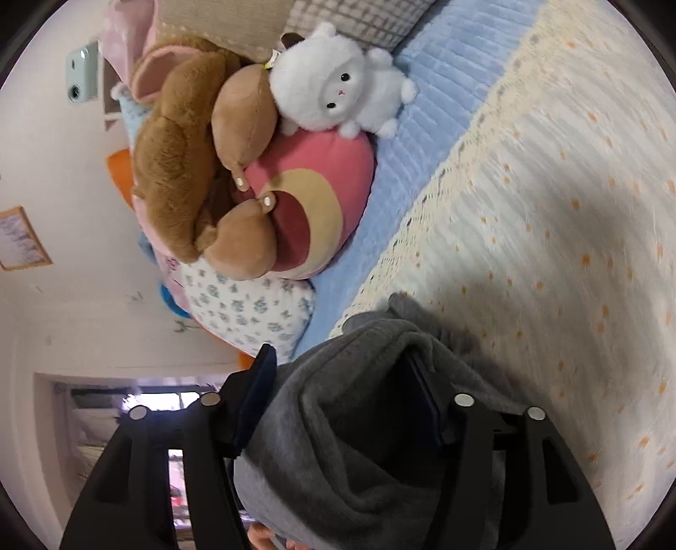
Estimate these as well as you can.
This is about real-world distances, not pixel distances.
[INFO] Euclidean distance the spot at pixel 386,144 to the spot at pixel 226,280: 44 centimeters
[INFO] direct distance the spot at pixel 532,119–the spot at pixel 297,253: 34 centimeters
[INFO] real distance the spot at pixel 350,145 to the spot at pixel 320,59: 12 centimeters
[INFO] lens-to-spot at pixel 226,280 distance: 55 centimeters
